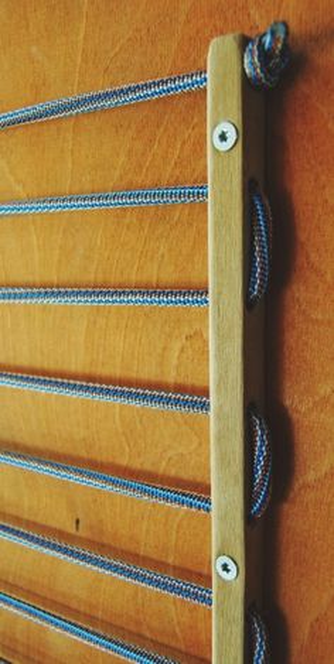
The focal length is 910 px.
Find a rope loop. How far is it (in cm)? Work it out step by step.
Location: (259, 245)
Edge pixels: (254, 305), (256, 182)
Span in the image = sqrt((256 - 254)**2 + (305 - 182)**2) = 123 px
Physical span ~ 3.9 cm
Distance from the camera = focal length * physical span / span in the image = 910 * 3.9 / 123 = 28.9 cm
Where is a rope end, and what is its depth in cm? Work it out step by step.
Location: (268, 55)
Edge pixels: (256, 86), (280, 21)
Span in the image = sqrt((280 - 256)**2 + (86 - 21)**2) = 69 px
Physical span ~ 2.1 cm
Distance from the camera = focal length * physical span / span in the image = 910 * 2.1 / 69 = 27.7 cm
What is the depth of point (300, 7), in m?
0.289
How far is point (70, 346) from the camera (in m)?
0.353
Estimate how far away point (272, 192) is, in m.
0.299
